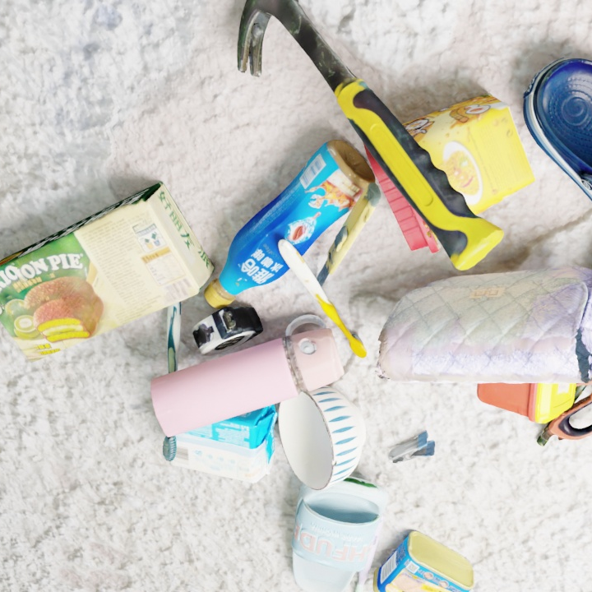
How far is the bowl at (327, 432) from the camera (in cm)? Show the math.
Edge pixels: (322, 387), (322, 489)
Physical size parallel to the image plane ≈ 11.4 cm
Size in the image = 489 - 387 = 102 px
Focal length ≈ 750 px
Distance from the camera = focal length × physical size / size in the image = 750 × 11.4 / 102 = 83.8 cm
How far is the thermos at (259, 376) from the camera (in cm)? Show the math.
Edge pixels: (154, 410), (338, 351)
Physical size parallel to the image plane ≈ 20.6 cm
Size in the image = √((338 - 154)² + (410 - 351)²) = 193 px
Distance from the camera = focal length × physical size / size in the image = 750 × 20.6 / 193 = 80.1 cm
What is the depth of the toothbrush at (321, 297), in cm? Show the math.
Edge pixels: (279, 239), (364, 357)
Physical size parallel to the image plane ≈ 14.9 cm
Size in the image = √((364 - 279)² + (357 - 239)²) = 145 px
Distance from the camera = focal length × physical size / size in the image = 750 × 14.9 / 145 = 77.1 cm
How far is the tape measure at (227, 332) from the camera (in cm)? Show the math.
Edge pixels: (194, 339), (258, 315)
Physical size parallel to the image plane ≈ 7.4 cm
Size in the image = √((258 - 194)² + (339 - 315)²) = 68 px
Distance from the camera = focal length × physical size / size in the image = 750 × 7.4 / 68 = 81.6 cm
